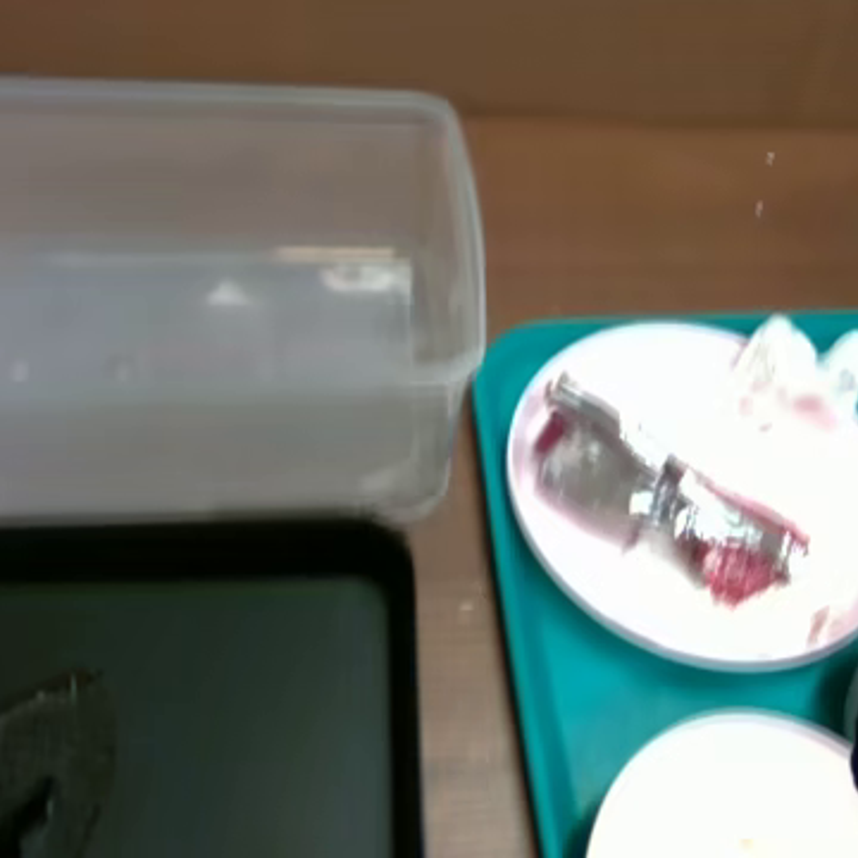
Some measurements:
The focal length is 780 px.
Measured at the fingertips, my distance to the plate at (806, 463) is 13.1 inches.
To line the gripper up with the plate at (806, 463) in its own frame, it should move 6.3 inches right and 4.4 inches down.
